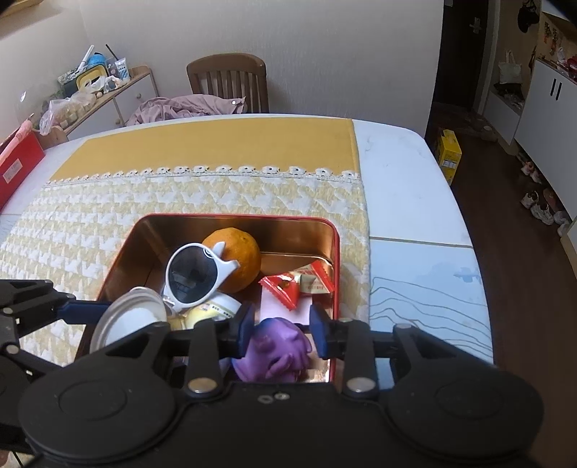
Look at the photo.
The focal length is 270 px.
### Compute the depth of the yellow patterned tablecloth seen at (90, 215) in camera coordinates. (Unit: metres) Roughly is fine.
Roughly 0.34 m.

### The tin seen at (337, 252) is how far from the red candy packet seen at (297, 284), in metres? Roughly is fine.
Roughly 0.04 m.

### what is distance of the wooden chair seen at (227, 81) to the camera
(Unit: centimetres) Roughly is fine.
Roughly 100 cm.

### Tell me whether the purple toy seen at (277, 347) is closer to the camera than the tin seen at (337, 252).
Yes.

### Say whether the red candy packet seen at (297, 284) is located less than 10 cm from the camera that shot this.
No.

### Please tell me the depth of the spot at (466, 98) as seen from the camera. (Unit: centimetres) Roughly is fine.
Roughly 202 cm.

